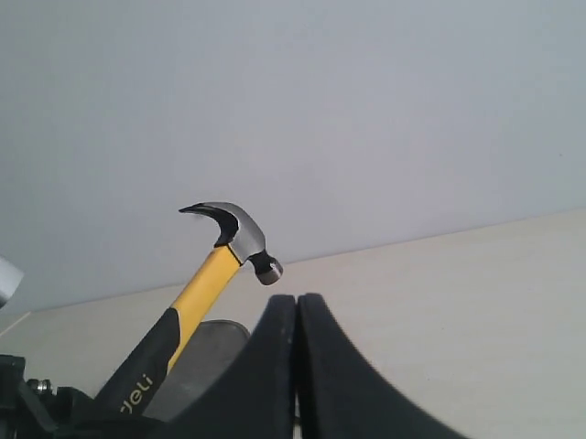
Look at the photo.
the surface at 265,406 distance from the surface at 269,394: 0.4 cm
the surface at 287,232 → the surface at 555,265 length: 38.1 cm
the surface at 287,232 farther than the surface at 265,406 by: 67.4 cm
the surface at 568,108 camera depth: 56.1 cm
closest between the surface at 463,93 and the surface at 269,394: the surface at 269,394
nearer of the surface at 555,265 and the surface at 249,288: the surface at 555,265
